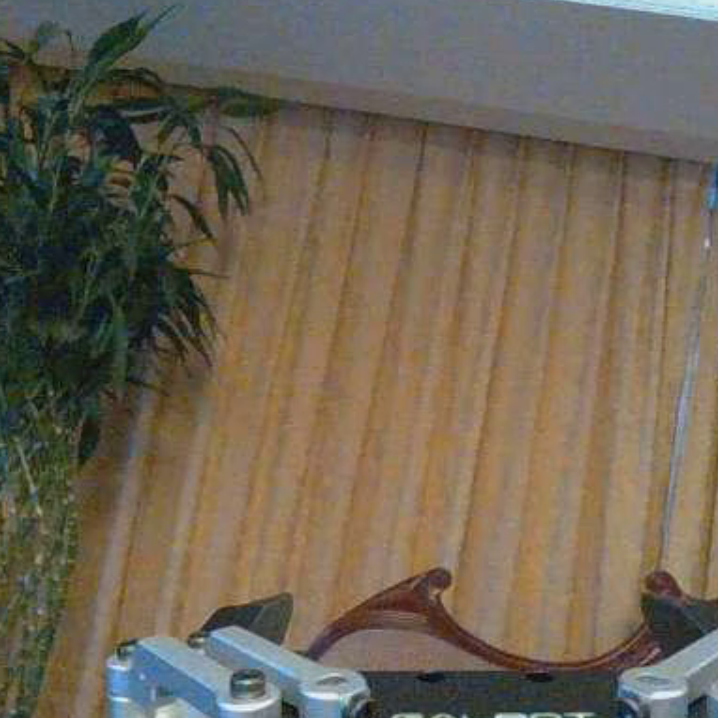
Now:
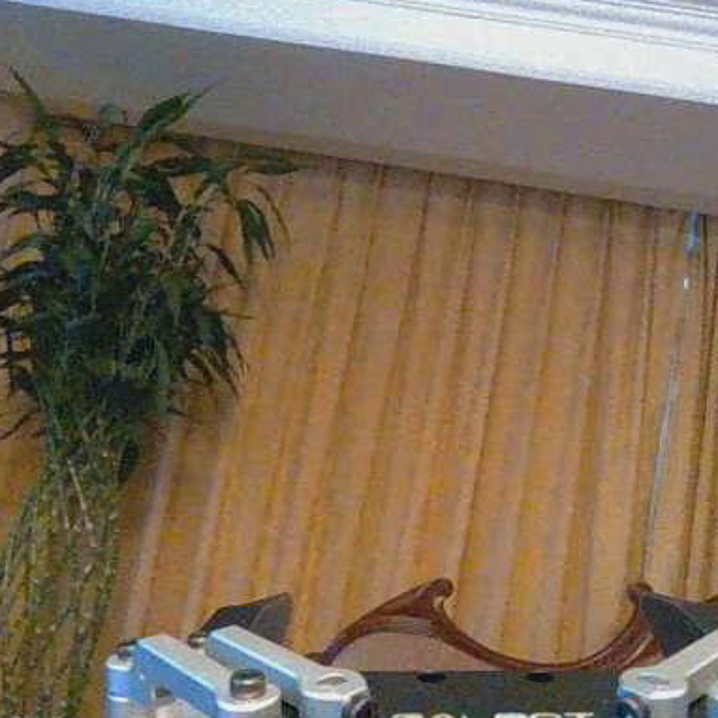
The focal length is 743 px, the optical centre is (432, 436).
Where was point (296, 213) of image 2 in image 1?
[276, 164]
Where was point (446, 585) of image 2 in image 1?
[443, 576]
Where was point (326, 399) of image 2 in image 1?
[312, 372]
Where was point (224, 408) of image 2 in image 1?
[199, 381]
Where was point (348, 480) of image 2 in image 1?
[337, 460]
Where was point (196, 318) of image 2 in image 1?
[159, 277]
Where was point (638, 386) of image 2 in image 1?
[654, 356]
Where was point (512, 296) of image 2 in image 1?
[516, 257]
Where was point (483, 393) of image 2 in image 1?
[485, 364]
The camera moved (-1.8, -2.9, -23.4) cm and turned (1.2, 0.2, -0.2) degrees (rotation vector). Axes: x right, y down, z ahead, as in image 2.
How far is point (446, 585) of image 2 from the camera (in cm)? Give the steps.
Match in image 1: (443, 576)
Lens distortion: small
Without the rotation = (443, 576) rotated by (-1.2, -0.2, 0.2) degrees = (440, 592)
Shift in y = 592 - 585 = 7 px, too small to triangulate
Depth by eye ≈ 207.9 cm
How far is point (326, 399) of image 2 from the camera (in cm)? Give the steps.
Match in image 1: (312, 372)
Lens distortion: small
Without the rotation = (312, 372) rotated by (-1.2, -0.2, 0.2) degrees = (310, 387)
Shift in x = 310 - 326 = -16 px
Pixels from centre = 310 - 432 = -122 px
Depth = (focal length · move right - pixels from centre · move ahead) / shift = (743 · (-1.8) - (-122) · (-23.4)) / (-16) = (-1337.4 - 2854.8) / (-16) = -4192.2 / (-16) = 262.0 cm
